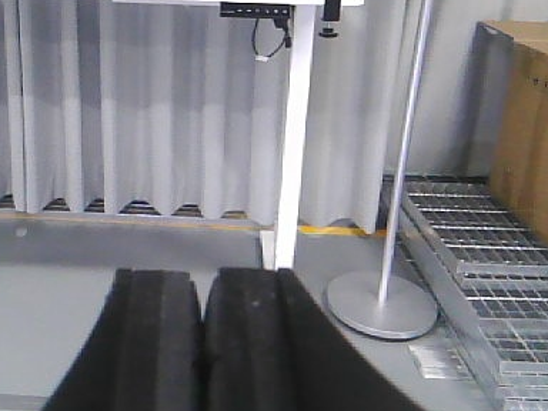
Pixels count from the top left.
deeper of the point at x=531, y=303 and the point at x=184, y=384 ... point at x=531, y=303
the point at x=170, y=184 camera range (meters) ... 2.2
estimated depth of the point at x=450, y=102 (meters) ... 2.3
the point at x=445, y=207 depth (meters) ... 2.1
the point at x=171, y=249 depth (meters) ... 2.1
